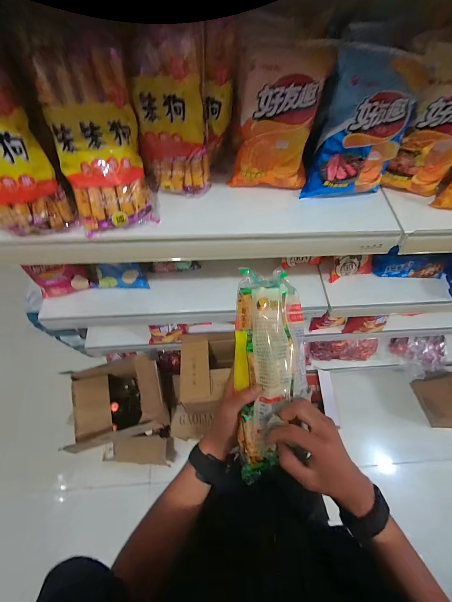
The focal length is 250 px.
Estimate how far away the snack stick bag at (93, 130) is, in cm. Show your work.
Edges: (67, 28), (114, 229)
Actual size ≈ 32.2 cm
Size in the image = sqrt((114 - 67)^2 + (229 - 28)^2) = 206 px
Depth = focal length * actual size / size in the image = 250 * 32.2 / 206 = 39.1 cm
